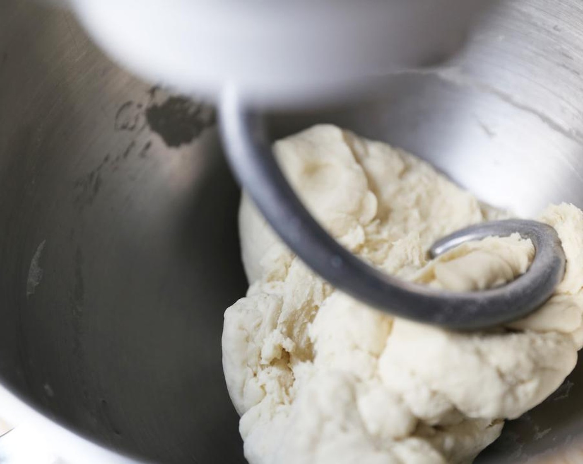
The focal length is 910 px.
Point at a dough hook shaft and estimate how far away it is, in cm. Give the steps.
Position in the image: (367, 276)
Edges: (231, 167), (530, 312)
Apparent size = sqrt((530 - 231)^2 + (312 - 167)^2) = 332 px
Physical size: about 10.5 cm
Distance from the camera = focal length * physical size / apparent size = 910 * 10.5 / 332 = 28.8 cm
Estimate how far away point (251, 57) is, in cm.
29.4
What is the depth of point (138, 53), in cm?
39.7
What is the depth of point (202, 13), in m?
0.308
